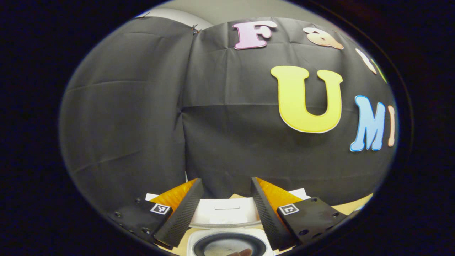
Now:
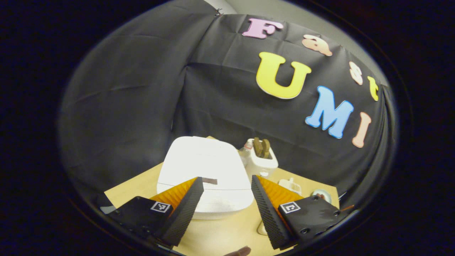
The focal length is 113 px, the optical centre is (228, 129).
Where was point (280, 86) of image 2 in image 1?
[316, 115]
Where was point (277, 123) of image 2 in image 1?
[320, 166]
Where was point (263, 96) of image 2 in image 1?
[294, 136]
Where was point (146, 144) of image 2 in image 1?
hidden
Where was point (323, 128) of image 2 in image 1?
[367, 147]
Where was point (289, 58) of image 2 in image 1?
[311, 67]
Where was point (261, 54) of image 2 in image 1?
[273, 71]
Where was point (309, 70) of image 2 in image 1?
[340, 78]
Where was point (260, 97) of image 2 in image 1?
[289, 138]
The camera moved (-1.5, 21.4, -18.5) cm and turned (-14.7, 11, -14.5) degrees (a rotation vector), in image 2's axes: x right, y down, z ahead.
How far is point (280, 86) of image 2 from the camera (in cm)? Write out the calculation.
Same point in image 1: (316, 115)
Lens distortion: too large to triangulate
Depth ≈ 59.7 cm
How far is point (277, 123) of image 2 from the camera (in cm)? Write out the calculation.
Same point in image 1: (320, 166)
Lens distortion: too large to triangulate
Depth ≈ 67.4 cm
